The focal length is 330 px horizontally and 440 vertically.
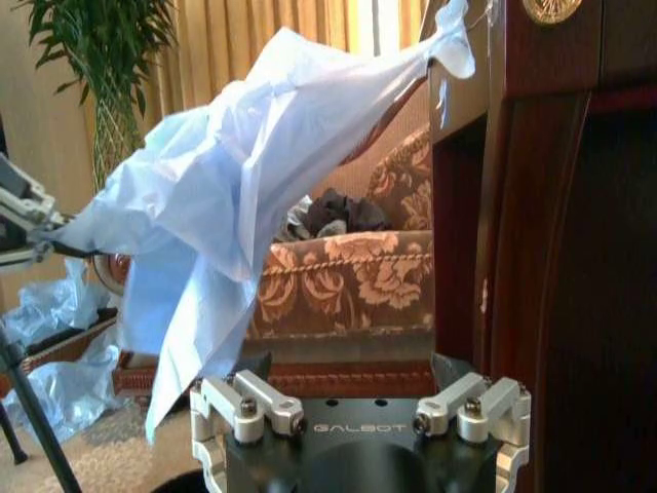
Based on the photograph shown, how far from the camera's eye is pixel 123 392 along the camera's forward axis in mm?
1242

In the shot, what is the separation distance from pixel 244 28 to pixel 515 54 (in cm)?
271.8

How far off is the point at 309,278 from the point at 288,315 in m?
0.110

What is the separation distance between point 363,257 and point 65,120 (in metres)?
2.688

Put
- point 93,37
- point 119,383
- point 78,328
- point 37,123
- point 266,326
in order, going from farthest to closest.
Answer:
point 37,123
point 93,37
point 78,328
point 119,383
point 266,326

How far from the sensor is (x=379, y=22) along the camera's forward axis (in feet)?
7.922

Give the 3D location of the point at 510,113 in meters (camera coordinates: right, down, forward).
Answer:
(0.149, -0.088, 0.277)

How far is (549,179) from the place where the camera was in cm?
27.8

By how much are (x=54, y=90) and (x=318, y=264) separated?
2.569 metres

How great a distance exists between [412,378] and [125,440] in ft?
3.349

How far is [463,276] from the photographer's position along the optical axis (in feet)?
2.253

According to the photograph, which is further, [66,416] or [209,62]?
[209,62]

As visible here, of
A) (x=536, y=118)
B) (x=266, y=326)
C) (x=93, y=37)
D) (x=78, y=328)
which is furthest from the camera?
(x=93, y=37)

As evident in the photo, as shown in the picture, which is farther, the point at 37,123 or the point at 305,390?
the point at 37,123

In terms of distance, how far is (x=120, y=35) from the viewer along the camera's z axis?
6.339ft

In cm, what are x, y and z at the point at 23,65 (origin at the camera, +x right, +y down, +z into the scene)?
(-205.0, -94.2, 221.5)

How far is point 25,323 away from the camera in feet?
4.687

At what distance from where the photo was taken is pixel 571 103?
0.859 feet

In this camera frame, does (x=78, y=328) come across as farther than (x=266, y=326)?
Yes

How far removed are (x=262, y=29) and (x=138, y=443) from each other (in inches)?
88.99

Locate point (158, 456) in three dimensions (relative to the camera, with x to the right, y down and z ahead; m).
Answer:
(-0.570, 0.499, 1.096)

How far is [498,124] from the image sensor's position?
11.33 inches

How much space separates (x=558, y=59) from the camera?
0.256 metres
